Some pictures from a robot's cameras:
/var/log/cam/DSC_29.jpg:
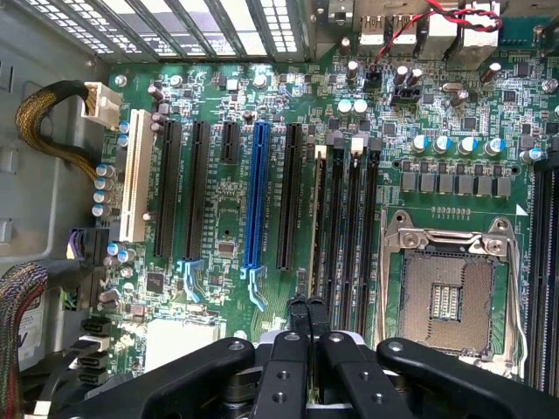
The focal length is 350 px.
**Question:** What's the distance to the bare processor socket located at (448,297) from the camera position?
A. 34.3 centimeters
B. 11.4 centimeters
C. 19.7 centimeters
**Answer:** C

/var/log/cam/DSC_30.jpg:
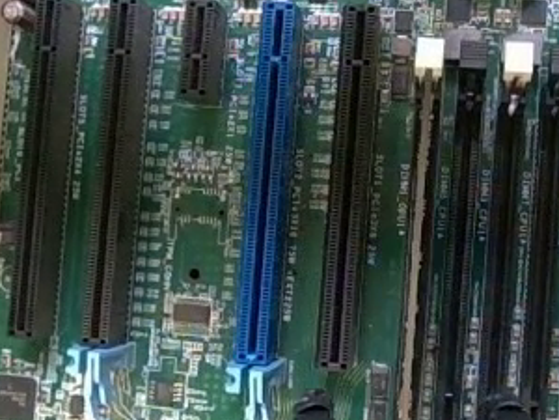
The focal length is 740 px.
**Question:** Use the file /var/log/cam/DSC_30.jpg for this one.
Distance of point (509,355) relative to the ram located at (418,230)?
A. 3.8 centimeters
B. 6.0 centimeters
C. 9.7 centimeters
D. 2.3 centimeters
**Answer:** A

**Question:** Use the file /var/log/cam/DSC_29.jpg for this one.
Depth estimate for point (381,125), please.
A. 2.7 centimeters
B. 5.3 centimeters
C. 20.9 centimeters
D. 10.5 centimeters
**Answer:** C

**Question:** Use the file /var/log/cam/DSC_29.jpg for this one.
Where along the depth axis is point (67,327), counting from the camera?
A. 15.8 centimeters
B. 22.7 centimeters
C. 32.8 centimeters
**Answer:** B

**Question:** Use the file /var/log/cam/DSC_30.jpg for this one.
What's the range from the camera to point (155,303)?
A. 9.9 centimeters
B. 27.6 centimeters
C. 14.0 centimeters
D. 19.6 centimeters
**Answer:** D

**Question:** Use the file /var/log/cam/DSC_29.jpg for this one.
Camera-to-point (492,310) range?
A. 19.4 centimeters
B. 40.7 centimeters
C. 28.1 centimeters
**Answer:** A

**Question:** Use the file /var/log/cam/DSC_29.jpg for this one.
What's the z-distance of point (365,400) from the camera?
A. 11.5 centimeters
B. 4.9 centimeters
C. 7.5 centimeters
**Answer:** C

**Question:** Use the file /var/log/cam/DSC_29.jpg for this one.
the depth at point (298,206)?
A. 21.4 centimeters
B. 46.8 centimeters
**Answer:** A

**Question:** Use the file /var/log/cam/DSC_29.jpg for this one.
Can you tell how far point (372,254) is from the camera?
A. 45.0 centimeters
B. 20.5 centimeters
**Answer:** B

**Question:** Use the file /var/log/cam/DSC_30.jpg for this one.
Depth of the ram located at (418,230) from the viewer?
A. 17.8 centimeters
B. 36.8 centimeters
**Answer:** A

